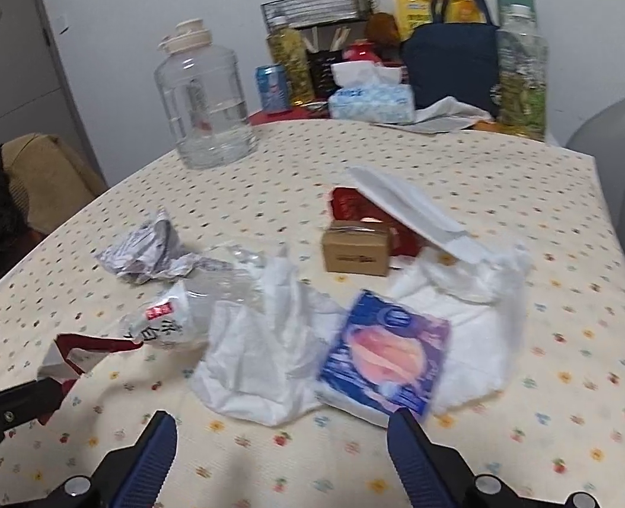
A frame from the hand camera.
What depth does the camera see the spot at x=94, y=507 at?
Options: 8 cm | 6 cm
6 cm
Estimate, in the real 3D scene, the distance from the spot at x=304, y=334 to the spot at x=249, y=488.
Options: 21 cm | 8 cm | 13 cm
8 cm
How far off is the spot at x=94, y=507 from the spot at x=95, y=114?
Options: 697 cm | 362 cm | 188 cm | 1343 cm
188 cm
Please identify which of the spot at x=91, y=390 and the spot at x=470, y=494 is nearest the camera.
Options: the spot at x=91, y=390 | the spot at x=470, y=494
the spot at x=470, y=494
distance from camera to the spot at x=304, y=334?
Options: 17 cm | 26 cm
17 cm
How far does the camera sit from the spot at x=340, y=489?
Options: 13 cm | 25 cm | 7 cm | 46 cm
13 cm
What distance is the spot at x=95, y=114 from the camera at?
Options: 146 cm | 83 cm
146 cm
Estimate how far the spot at x=91, y=390 lies from the spot at x=470, y=494 in the physical scene.
Options: 14 cm | 23 cm
23 cm
